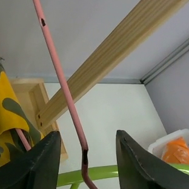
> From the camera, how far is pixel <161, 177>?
7.5 cm
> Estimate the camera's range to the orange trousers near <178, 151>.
70.9 cm
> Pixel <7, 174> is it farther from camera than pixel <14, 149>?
no
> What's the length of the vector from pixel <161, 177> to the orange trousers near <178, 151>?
69.0 cm
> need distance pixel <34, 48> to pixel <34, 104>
15.1 cm
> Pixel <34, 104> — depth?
65.3 cm
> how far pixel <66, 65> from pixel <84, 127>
20.4 cm
